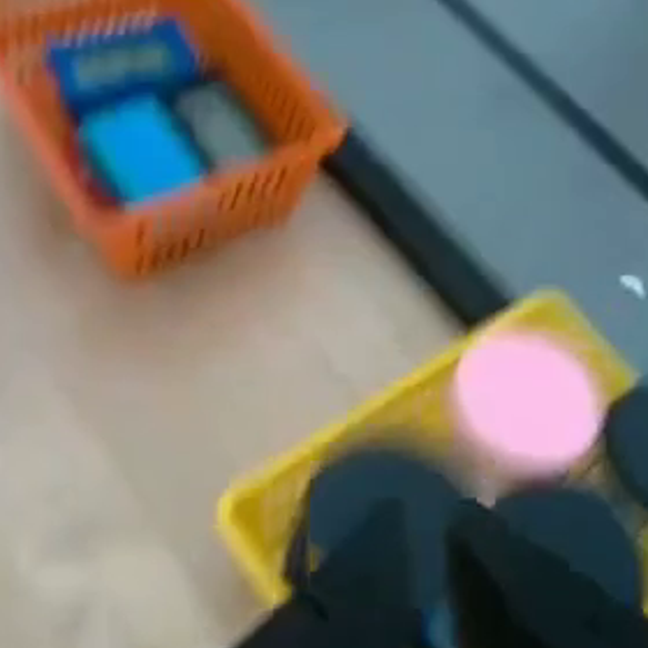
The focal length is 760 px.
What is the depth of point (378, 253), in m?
0.356
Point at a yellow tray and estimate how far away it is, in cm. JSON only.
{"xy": [406, 410], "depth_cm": 26.5}
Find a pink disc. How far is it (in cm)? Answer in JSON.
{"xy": [524, 392], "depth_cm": 21.5}
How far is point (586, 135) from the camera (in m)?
1.642
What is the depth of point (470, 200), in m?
1.505
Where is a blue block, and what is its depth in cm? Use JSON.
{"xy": [140, 149], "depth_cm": 31.6}
